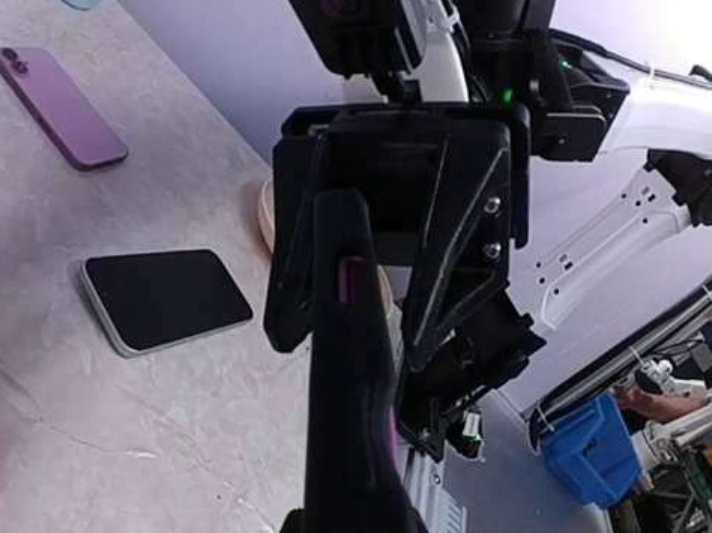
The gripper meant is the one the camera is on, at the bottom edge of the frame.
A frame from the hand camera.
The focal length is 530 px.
How far must the jaws travel forward to reach the level of the purple phone?
Answer:
Estimated 34.3 centimeters.
Going by the picture from the wrist, should the gripper shift up or shift down to point at the purple phone?
Answer:
Up, as the camera sees it.
Which direction and how far sideways to align the fingertips with the purple phone?
Answer:
Approximately 23.7 centimeters to the left.
